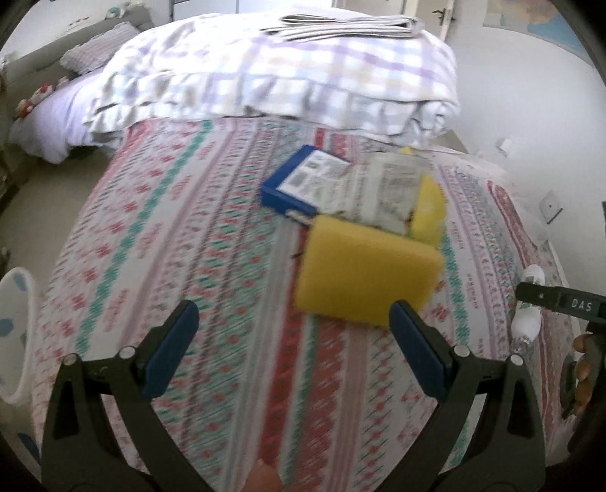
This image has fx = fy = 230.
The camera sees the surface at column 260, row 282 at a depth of 169 millimetres.
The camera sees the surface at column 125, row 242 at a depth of 174 millimetres.
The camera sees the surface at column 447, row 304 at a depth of 168 millimetres.
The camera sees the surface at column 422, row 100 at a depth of 213 millimetres.
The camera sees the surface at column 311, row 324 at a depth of 153 millimetres.
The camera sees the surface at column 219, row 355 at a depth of 133 millimetres.
